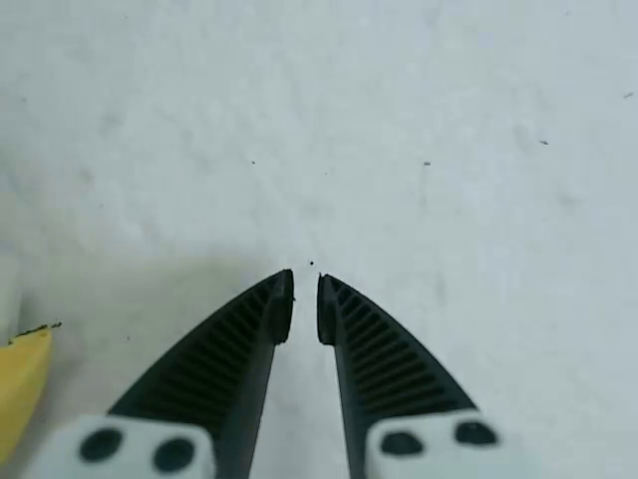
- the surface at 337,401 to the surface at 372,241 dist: 5.5 cm
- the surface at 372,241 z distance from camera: 15.7 cm
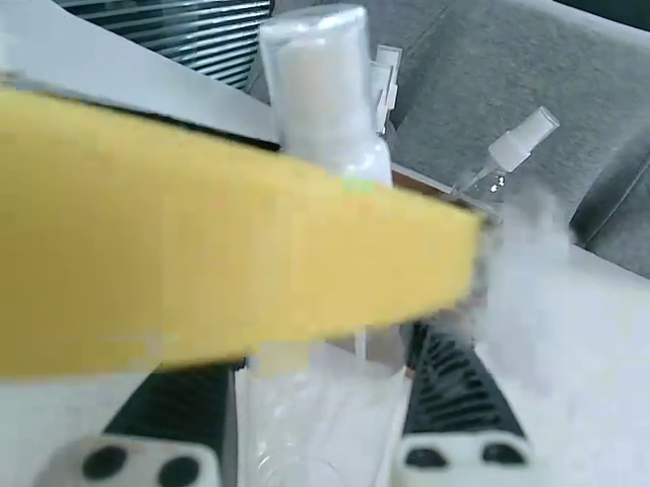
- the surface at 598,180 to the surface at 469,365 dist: 39.4 cm
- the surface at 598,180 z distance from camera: 42.1 cm
